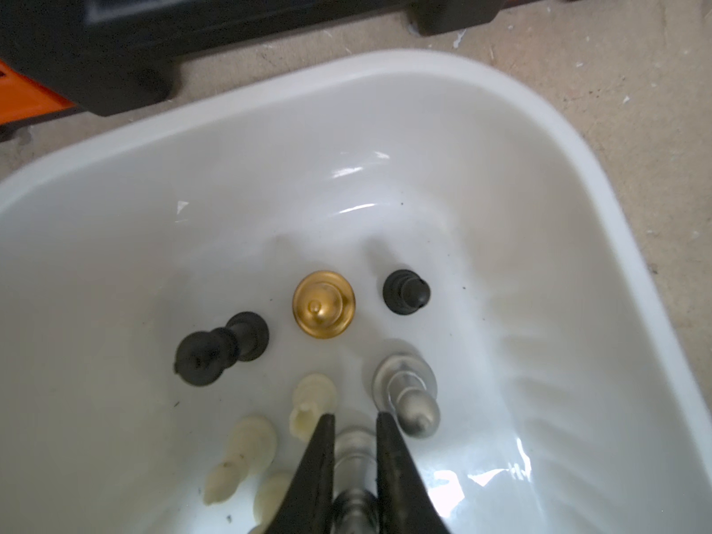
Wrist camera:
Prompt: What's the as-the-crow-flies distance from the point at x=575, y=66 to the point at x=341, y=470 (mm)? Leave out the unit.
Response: 195

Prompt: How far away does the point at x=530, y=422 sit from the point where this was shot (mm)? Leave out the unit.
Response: 117

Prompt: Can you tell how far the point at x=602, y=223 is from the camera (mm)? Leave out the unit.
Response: 66

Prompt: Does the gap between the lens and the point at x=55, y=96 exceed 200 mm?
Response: No.

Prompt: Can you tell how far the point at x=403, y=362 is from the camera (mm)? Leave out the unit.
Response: 117

